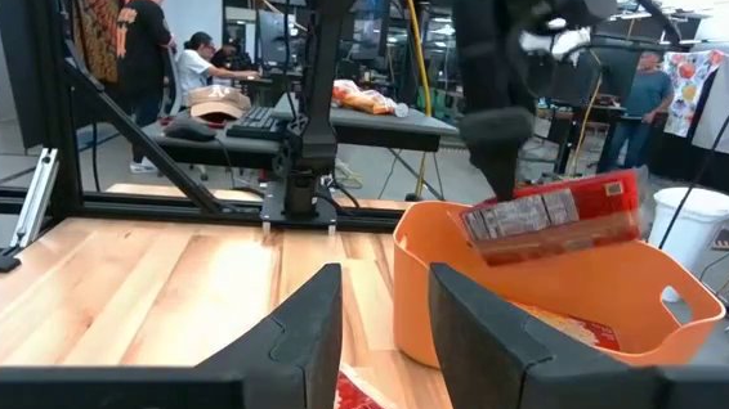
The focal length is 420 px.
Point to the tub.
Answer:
(546, 314)

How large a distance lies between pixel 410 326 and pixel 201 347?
0.655 feet

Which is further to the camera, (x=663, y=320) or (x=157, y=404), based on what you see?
(x=663, y=320)

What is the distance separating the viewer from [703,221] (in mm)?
2183

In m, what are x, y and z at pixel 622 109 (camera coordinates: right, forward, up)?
(2.354, 3.862, 0.865)

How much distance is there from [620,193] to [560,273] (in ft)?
0.567

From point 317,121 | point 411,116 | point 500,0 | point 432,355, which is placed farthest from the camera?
point 411,116

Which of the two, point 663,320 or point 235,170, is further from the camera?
point 235,170

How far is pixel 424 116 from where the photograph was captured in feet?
3.810

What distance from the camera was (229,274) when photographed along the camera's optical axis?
1.705ft

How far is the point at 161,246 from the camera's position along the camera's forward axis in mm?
564

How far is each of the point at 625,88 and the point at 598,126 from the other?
39.5 cm

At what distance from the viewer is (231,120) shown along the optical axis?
118.9 centimetres

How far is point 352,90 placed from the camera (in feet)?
3.882

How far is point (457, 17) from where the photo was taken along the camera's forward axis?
1.190 feet

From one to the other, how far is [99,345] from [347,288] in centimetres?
27.1

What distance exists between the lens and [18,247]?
1.665 ft

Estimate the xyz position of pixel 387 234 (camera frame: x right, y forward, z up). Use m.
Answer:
(0.037, 0.708, -0.051)
